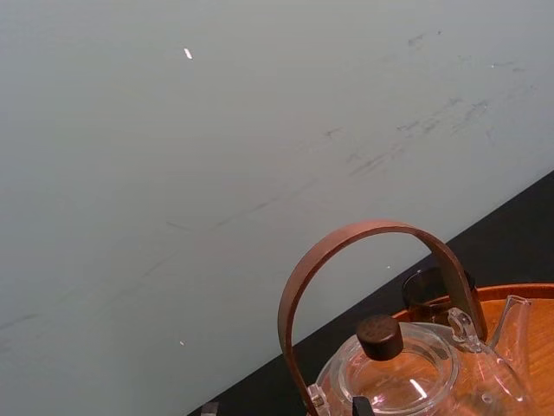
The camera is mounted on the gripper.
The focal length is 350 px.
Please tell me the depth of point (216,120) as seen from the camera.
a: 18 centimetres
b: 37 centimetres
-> b: 37 centimetres
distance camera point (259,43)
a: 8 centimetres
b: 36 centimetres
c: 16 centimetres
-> b: 36 centimetres
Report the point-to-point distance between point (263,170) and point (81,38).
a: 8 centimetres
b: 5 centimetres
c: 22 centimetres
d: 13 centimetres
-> c: 22 centimetres
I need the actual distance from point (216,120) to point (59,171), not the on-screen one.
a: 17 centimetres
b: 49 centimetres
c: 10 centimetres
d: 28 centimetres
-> a: 17 centimetres
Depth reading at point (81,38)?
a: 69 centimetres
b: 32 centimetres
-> b: 32 centimetres
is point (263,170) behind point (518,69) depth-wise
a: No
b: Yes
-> a: No
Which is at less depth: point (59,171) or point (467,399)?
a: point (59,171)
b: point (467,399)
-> b: point (467,399)
